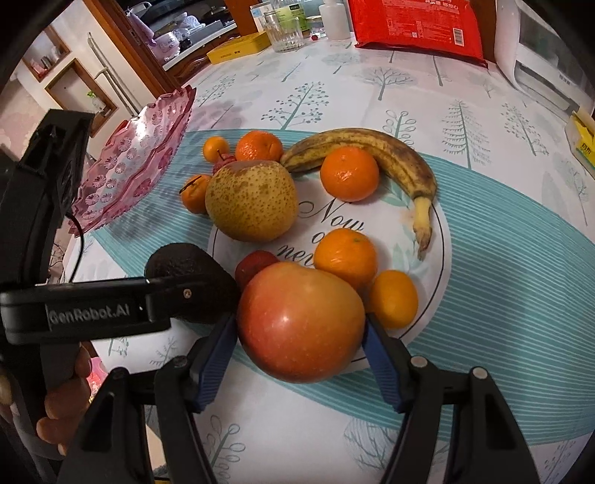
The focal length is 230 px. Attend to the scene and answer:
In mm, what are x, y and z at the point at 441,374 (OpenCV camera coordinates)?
(53, 44, 63)

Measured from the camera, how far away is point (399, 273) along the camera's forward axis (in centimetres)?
12.8

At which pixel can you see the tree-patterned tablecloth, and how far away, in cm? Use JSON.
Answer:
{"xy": [464, 123], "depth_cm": 18.3}

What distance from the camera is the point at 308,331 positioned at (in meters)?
0.090

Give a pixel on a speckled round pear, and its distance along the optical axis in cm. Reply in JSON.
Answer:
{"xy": [251, 201], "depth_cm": 13.8}

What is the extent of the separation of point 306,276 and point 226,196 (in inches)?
3.14

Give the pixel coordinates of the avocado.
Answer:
[178, 260]

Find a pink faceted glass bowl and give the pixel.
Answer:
[137, 159]

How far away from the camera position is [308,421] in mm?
127

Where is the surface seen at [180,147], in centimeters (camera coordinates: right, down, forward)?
(-18.4, -17.0, 29.0)

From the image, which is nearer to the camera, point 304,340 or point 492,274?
point 304,340

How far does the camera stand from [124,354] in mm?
183

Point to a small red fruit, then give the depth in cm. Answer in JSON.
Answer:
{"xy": [253, 262], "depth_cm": 15.1}

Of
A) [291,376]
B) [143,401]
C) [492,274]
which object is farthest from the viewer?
[492,274]

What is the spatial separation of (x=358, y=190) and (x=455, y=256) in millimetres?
90

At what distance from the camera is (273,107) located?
0.264m

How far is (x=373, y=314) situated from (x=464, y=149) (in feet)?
0.676

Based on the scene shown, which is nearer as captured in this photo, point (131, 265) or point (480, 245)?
point (480, 245)

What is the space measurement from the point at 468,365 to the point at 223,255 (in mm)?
215

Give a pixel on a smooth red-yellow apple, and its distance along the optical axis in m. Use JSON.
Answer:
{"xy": [301, 322], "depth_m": 0.091}

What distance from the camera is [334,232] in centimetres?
13.7

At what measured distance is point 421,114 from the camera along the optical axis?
201 mm

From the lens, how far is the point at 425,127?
192 mm
